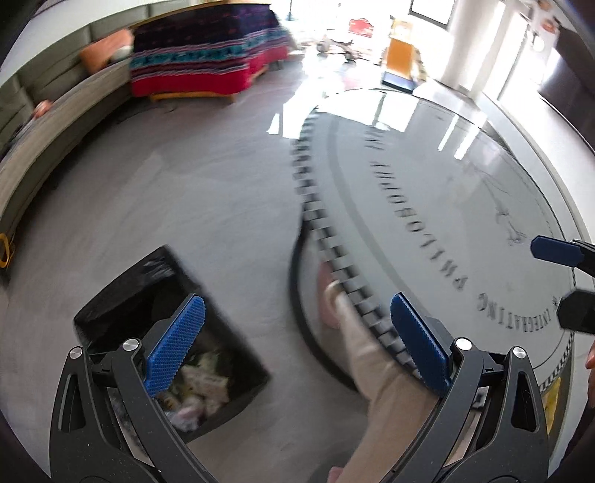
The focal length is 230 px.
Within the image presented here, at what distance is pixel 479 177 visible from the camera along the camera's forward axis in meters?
0.313

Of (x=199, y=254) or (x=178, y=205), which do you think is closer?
(x=199, y=254)

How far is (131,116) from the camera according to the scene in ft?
3.476

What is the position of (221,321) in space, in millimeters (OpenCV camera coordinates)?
(-134, 147, 363)

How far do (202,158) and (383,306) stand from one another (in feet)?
2.999

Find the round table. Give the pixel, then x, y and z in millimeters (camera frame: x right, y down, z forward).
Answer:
(446, 186), at (212, -73, 276)

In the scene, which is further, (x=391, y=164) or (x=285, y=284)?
(x=285, y=284)

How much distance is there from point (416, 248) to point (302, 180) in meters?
0.139

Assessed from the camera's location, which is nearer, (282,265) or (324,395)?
(324,395)

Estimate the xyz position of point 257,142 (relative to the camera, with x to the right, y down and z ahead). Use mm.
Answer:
(-180, -415, 934)

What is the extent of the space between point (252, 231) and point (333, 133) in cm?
44.5

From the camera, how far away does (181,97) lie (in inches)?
45.60

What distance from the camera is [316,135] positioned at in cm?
29.5

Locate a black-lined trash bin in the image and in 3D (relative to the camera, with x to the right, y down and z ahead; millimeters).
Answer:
[123, 294], at (-331, 108, 330)

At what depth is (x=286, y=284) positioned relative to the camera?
0.600 m

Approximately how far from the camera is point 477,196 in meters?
0.280

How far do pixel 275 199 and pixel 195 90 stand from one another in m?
0.924

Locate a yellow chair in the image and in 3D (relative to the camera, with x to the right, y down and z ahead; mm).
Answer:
(402, 56), at (1071, -1878, 1645)

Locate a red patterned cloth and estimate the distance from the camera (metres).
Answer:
(201,60), 0.856 metres

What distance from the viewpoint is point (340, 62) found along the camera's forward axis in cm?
193.0

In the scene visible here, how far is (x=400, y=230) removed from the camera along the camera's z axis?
8.71 inches
